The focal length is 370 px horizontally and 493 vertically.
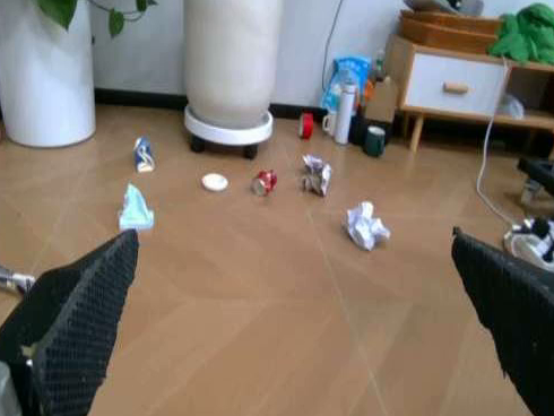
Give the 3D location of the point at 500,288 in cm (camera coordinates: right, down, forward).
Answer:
(6.1, 1.7, 10.2)

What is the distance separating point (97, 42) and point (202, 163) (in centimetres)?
82.2

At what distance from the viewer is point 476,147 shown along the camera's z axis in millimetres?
2135

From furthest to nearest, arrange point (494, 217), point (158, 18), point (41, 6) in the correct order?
point (158, 18) > point (494, 217) > point (41, 6)

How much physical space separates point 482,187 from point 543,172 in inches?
10.36

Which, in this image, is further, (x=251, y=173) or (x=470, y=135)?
(x=470, y=135)

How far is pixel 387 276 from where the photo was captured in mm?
1088

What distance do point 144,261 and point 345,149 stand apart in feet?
3.776

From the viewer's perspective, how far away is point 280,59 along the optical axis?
6.423 feet

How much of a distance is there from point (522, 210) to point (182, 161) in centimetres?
143.6

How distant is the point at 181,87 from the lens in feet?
6.300

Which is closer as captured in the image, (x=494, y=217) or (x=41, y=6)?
(x=41, y=6)

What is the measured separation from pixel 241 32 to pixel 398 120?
1.128 metres

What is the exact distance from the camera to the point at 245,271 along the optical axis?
1007 millimetres

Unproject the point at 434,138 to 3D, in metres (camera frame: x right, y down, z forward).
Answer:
(0.907, -0.300, 2.155)

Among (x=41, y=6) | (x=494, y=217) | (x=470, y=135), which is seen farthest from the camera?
(x=470, y=135)

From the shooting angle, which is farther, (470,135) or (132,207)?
(470,135)

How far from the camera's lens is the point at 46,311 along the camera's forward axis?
0.075m

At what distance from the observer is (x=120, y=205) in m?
1.167

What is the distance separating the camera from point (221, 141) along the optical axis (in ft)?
4.880

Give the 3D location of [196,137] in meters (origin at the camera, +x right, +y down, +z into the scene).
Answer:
(-0.352, -0.228, 1.551)

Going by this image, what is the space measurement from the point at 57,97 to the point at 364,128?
1380 mm

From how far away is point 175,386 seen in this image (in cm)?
69.9
